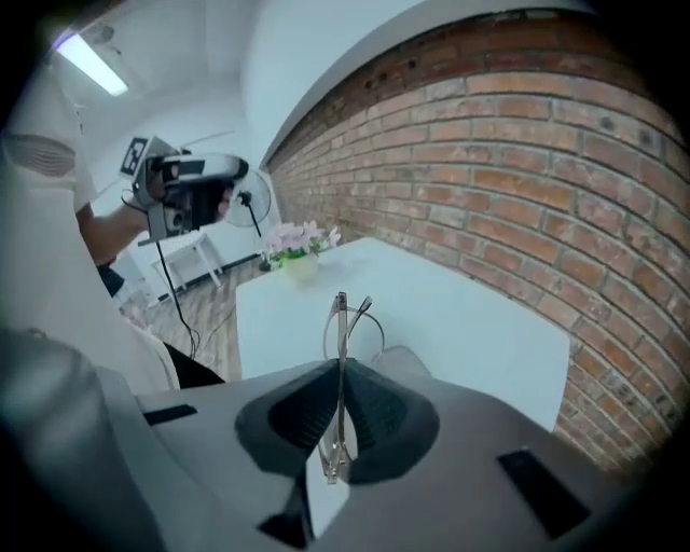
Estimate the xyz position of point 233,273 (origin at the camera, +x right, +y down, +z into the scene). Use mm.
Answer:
(-1697, -77, 2196)

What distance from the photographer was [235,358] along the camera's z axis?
1.058m

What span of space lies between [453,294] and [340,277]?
321mm

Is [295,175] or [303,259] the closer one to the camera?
[303,259]

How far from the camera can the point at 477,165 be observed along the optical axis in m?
0.275

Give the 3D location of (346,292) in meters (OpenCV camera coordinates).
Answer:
(0.004, 0.039, 0.434)

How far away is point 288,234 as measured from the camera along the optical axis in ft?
1.336

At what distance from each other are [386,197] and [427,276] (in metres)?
0.335

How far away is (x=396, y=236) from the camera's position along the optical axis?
61.3 cm

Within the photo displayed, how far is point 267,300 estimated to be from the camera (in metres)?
0.445

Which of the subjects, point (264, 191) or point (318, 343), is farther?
point (264, 191)

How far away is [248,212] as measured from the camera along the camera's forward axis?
1.899m

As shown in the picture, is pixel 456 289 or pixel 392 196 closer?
pixel 456 289

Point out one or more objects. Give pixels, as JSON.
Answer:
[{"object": "thin-framed glasses", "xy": [341, 322]}, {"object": "case", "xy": [405, 359]}]

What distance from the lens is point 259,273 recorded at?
6.735ft

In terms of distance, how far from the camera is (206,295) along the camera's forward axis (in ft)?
5.949

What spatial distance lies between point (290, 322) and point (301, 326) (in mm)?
31

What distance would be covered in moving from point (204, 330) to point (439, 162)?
2.124 metres
